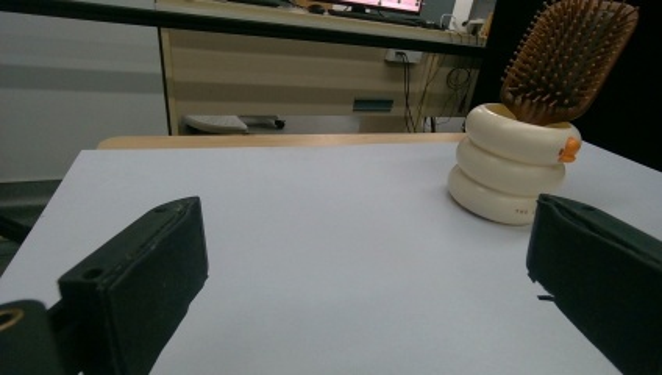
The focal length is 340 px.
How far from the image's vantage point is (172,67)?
1.257m

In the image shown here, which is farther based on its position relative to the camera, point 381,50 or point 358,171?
point 381,50

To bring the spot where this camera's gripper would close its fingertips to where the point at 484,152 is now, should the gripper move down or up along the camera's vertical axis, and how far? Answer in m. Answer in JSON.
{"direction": "up", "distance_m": 0.041}

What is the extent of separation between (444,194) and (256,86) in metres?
1.195

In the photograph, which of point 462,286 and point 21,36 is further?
point 21,36

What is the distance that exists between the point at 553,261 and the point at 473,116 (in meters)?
0.269

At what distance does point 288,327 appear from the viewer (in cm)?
19.9

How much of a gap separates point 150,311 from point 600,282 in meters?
0.093

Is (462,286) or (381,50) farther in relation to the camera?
(381,50)

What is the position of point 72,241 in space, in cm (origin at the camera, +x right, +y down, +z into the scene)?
(-18.4, 3.8, 23.8)

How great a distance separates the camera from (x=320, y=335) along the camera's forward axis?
0.645ft

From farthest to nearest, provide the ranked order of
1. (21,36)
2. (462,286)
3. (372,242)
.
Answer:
(21,36) → (372,242) → (462,286)

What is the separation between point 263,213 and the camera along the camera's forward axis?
0.299 m

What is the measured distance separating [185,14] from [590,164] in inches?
39.56

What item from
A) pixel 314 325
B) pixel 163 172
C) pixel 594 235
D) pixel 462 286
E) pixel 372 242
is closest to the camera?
pixel 594 235

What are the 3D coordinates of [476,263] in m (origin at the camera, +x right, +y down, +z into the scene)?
(0.118, 0.061, 0.274)

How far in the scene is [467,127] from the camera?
0.333m

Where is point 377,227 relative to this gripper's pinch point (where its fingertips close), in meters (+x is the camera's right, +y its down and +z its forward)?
(0.031, 0.028, 0.188)

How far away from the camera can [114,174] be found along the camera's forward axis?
0.325 m

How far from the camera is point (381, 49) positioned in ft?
4.921

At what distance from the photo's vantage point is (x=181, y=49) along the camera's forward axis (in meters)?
1.232

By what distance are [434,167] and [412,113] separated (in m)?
1.377

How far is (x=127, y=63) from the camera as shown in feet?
3.833

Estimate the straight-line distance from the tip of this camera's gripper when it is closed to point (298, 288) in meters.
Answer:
0.132

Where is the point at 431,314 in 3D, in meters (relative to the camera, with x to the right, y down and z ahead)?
(0.065, 0.083, 0.220)

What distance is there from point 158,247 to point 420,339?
7.00 inches

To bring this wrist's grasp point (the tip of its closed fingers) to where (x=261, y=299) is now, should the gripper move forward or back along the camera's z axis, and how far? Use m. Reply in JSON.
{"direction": "forward", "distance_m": 0.101}
